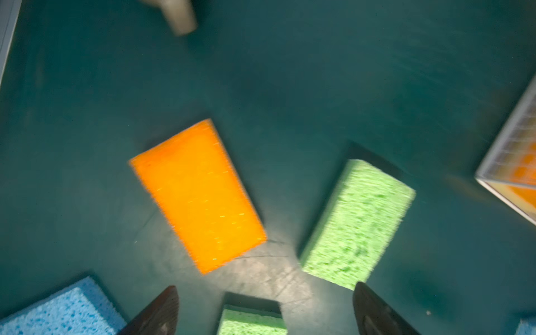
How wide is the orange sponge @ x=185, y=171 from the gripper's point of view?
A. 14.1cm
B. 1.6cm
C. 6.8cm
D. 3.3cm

C

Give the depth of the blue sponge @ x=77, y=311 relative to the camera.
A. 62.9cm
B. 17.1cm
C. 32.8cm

B

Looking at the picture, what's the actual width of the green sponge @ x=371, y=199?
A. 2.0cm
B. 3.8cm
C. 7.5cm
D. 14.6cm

C

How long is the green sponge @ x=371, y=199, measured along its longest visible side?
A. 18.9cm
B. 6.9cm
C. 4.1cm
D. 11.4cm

D

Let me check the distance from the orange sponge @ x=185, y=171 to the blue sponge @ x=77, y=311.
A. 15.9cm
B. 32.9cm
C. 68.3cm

A

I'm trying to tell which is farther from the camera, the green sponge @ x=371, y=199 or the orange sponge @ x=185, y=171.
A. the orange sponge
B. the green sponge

B

